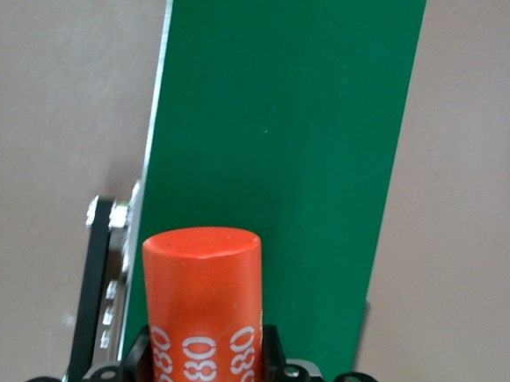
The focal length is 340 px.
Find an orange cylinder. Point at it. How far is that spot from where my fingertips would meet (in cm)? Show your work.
Where the fingertips would meet: at (210, 343), depth ≈ 16.4 cm
Orange cylinder: at (202, 270), depth ≈ 11.6 cm
Ahead = object depth - fingertip depth = 11.6 - 16.4 = -4.8 cm
Right of the fingertips ≈ 0.1 cm
Down from the fingertips ≈ -4.3 cm
Total distance = √(ahead² + right² + down²) = √((-4.8)² + 0.1² + (-4.3)²) = 6.4 cm
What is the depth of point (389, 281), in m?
0.31
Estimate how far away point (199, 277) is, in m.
0.12
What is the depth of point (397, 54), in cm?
20.1
